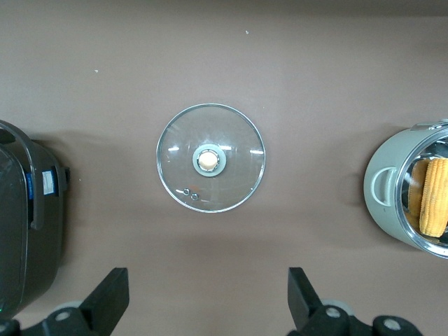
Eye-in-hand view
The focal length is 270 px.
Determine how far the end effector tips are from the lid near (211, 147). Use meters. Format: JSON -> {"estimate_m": 0.425}
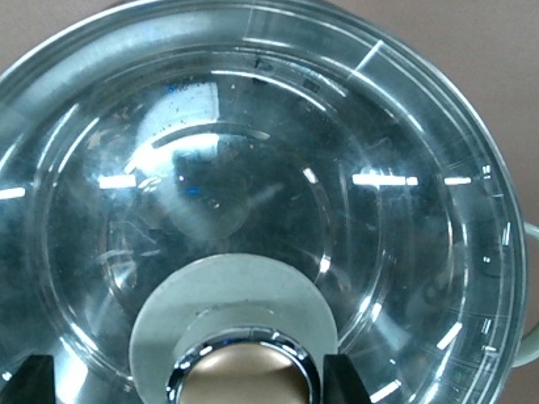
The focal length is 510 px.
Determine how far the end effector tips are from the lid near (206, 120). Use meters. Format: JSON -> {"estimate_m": 0.090}
